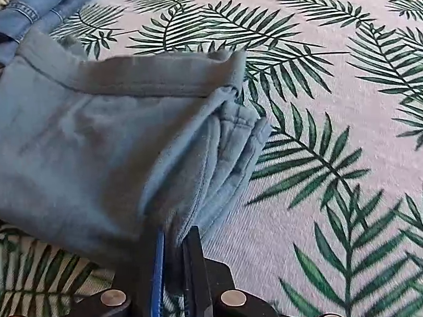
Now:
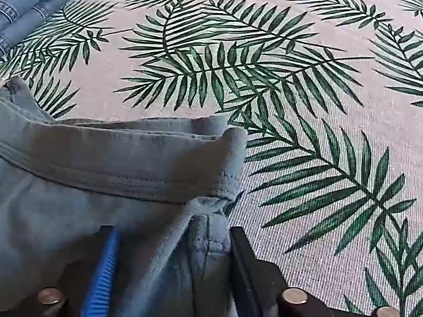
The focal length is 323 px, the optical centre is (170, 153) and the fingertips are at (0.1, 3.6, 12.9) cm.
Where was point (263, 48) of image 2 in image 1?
[248, 45]
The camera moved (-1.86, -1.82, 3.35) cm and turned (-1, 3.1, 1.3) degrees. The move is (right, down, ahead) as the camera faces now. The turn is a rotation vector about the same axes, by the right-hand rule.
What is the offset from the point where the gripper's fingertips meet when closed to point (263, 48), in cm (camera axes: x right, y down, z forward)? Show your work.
Same point in image 1: (248, 45)
Lens distortion: large, but it mostly cancels out here
With the camera's turn undone = (248, 45) rotated by (1, -3.1, -1.3) degrees = (228, 38)
Shift in x = 228 − 263 = -35 px
Pixels from centre = 228 − 170 = 58 px
Depth = (focal length × move right − pixels from centre × move ahead) / shift = (323 × (-1.86) − 58 × 3.35) / (-35) = (-600.78 − 194.3) / (-35) = -795.08 / (-35) = 22.7 cm
Right of the camera ≈ 7.0 cm
Down from the camera ≈ -8.0 cm
Offset = (right, down, depth) − fingertips = (7.0, -8.0, 22.7) − (0.1, 3.6, 12.9) = (6.9, -11.6, 9.8) cm
If I closed now, would that point be between the fingertips? no
